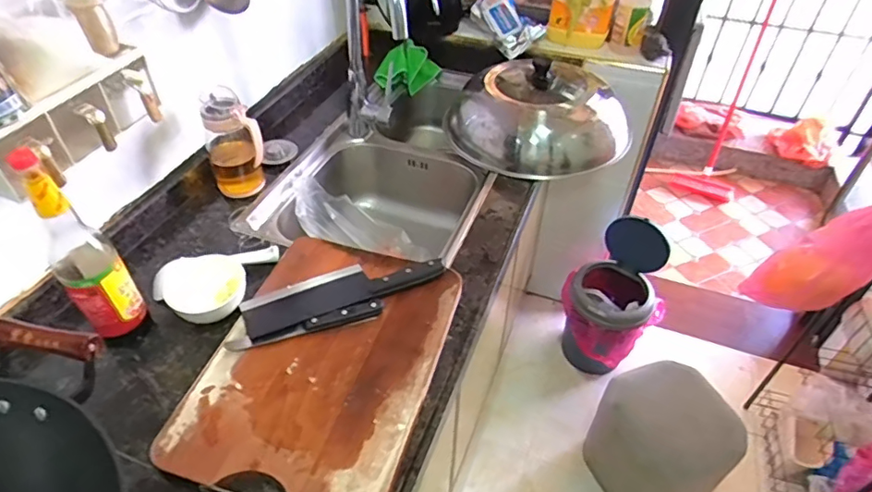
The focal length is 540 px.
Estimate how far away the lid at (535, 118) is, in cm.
119.0
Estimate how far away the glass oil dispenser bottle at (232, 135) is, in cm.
94.9
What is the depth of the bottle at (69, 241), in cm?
65.1
